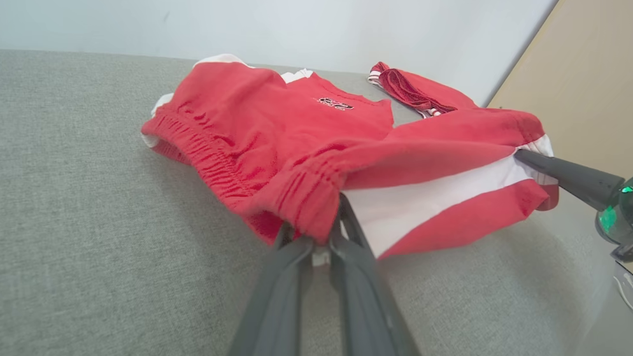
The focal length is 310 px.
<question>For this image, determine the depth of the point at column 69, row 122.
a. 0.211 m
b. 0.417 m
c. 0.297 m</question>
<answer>a. 0.211 m</answer>
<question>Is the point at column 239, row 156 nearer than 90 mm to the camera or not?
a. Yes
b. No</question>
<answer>b. No</answer>
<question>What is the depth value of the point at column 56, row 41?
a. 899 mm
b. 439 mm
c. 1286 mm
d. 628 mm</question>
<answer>b. 439 mm</answer>
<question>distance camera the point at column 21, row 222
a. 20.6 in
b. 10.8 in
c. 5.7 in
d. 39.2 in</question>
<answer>c. 5.7 in</answer>
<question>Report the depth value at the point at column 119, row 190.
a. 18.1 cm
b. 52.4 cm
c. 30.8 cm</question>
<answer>a. 18.1 cm</answer>
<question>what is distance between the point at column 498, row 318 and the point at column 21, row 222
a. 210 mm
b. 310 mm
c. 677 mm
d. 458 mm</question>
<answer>b. 310 mm</answer>
